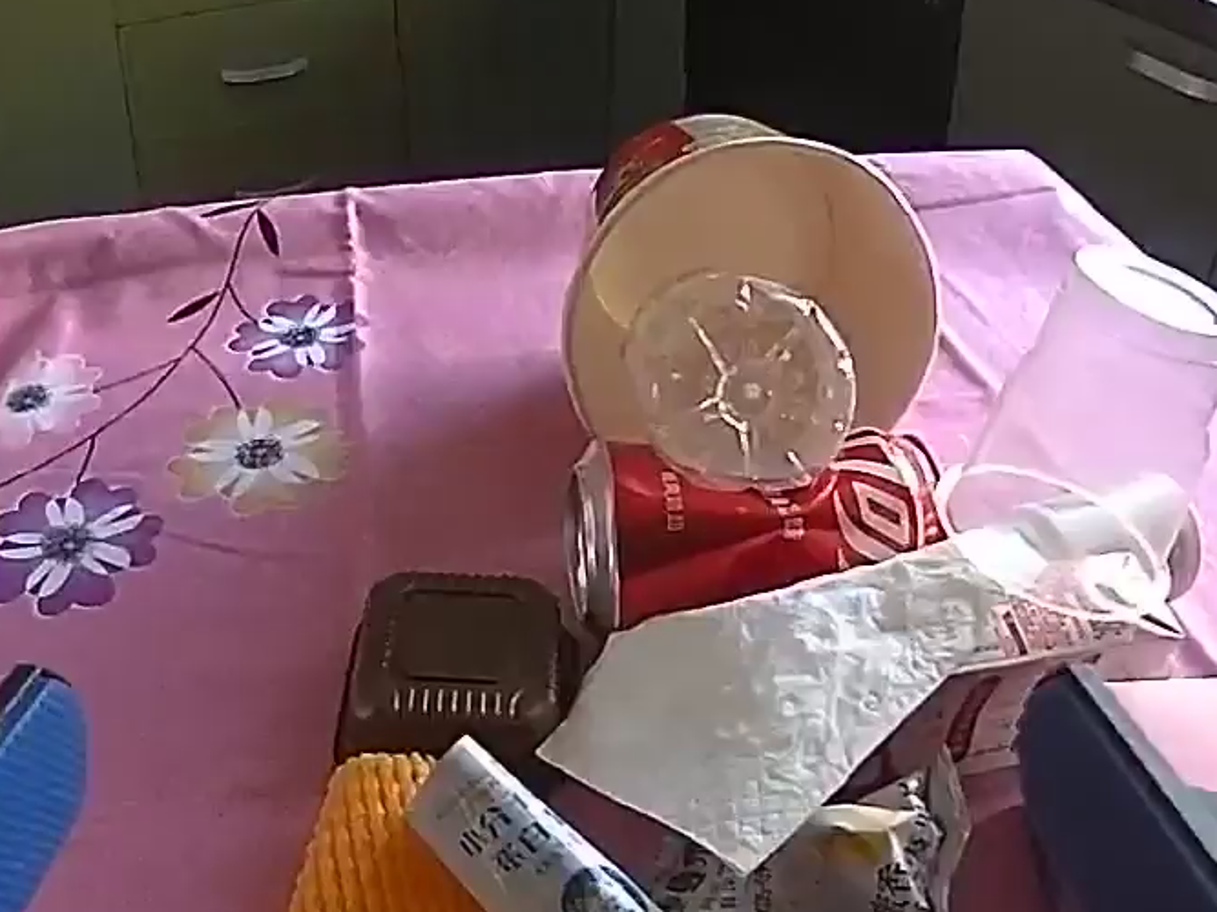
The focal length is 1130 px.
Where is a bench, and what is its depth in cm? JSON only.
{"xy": [123, 449], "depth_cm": 43.6}
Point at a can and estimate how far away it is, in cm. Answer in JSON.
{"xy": [725, 522], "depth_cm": 31.5}
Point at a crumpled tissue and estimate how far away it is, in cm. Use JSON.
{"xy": [780, 695], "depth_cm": 26.6}
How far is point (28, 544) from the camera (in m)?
0.387
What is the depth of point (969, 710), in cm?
27.7
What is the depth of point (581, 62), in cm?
199.9
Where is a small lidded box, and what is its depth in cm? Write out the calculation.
Pixel: (455, 659)
Endpoints: (347, 666), (582, 671)
Span in pixels = sqrt((582 - 347)^2 + (671 - 666)^2) = 235 px
True span ≈ 6.7 cm
Depth = focal length * true span / span in pixels = 1130 * 6.7 / 235 = 32.2 cm
